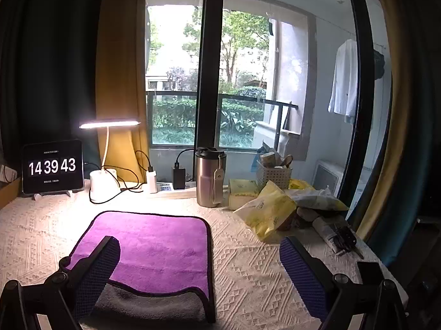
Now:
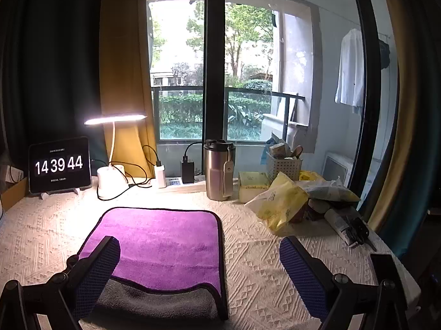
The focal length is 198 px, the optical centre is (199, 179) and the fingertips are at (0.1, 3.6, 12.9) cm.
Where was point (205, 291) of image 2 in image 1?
[193, 294]
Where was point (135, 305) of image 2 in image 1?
[125, 307]
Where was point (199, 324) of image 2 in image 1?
[187, 326]
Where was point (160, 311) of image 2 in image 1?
[149, 313]
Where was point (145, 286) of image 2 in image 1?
[135, 288]
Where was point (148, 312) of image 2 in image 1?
[138, 314]
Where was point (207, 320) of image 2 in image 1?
[195, 322]
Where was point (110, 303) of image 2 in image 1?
[102, 304]
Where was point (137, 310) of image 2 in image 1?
[127, 311]
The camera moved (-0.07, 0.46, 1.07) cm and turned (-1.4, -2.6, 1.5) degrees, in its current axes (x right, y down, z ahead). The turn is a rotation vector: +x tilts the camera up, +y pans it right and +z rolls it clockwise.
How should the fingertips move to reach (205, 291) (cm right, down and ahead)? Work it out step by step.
Match in image 1: (193, 294)
Lens distortion: too large to triangulate
Depth ≈ 26.2 cm
Right of the camera ≈ 0.9 cm
Down from the camera ≈ 16.8 cm
Offset = (right, down, depth) - fingertips = (0.9, 16.8, 26.2) - (0.1, 3.6, 12.9) = (0.8, 13.2, 13.3) cm
If I closed now, would that point be between the fingertips? no
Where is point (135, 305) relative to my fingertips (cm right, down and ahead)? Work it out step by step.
Match in image 1: (125, 307)
Lens distortion: too large to triangulate
Depth ≈ 23.2 cm
Right of the camera ≈ -9.3 cm
Down from the camera ≈ 18.3 cm
Offset = (right, down, depth) - fingertips = (-9.3, 18.3, 23.2) - (0.1, 3.6, 12.9) = (-9.4, 14.7, 10.3) cm
If I closed now, would that point be between the fingertips? no
